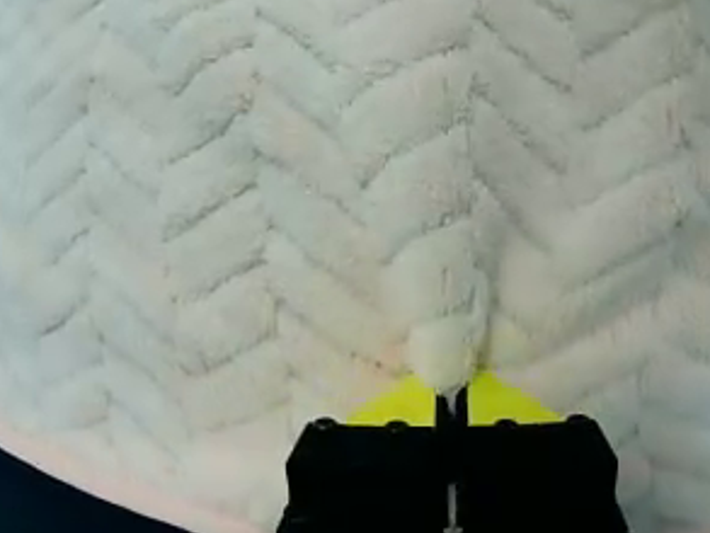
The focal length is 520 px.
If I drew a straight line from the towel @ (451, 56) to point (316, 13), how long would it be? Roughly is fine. approx. 33 mm
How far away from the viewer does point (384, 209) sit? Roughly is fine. approx. 107 mm
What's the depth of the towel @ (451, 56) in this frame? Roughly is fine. approx. 98 mm
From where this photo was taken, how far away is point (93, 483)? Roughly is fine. approx. 131 mm
